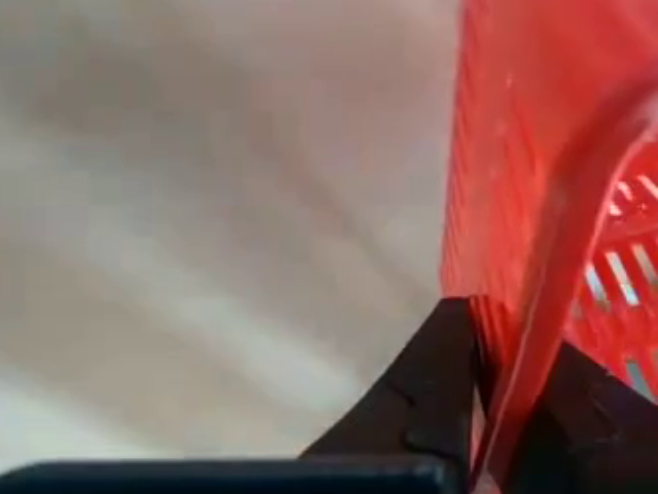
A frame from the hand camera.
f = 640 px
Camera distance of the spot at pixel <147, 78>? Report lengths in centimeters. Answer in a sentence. The spot at pixel <147, 78> lies at roughly 12.9 cm from the camera.
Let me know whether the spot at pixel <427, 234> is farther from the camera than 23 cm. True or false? False
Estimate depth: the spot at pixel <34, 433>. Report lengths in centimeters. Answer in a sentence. The camera is separated from the spot at pixel <34, 433> by 16.9 cm.
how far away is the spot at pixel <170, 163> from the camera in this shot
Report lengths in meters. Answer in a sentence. From the viewpoint of this photo, the spot at pixel <170, 163> is 0.141 m away.
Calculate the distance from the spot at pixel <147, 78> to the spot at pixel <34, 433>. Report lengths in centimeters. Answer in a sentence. The estimated distance from the spot at pixel <34, 433> to the spot at pixel <147, 78> is 9.5 cm.
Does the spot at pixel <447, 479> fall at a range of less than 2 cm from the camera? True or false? False
